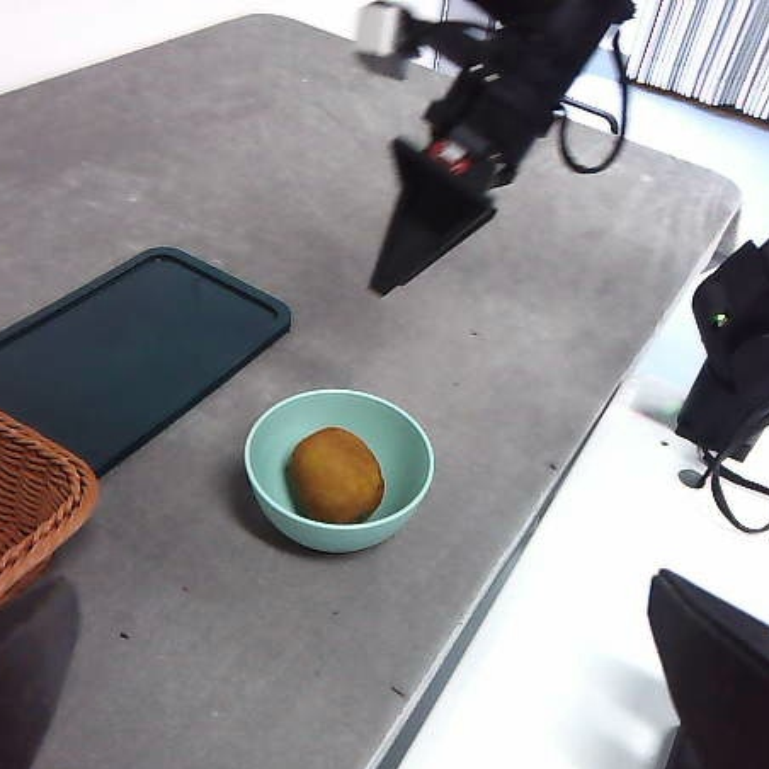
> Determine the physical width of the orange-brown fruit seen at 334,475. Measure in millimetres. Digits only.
62
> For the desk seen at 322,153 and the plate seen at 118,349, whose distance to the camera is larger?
desk
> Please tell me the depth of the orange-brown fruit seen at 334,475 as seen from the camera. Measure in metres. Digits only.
0.489
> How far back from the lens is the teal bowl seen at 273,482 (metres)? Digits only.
0.512
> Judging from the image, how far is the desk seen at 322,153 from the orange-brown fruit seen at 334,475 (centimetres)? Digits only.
53.4
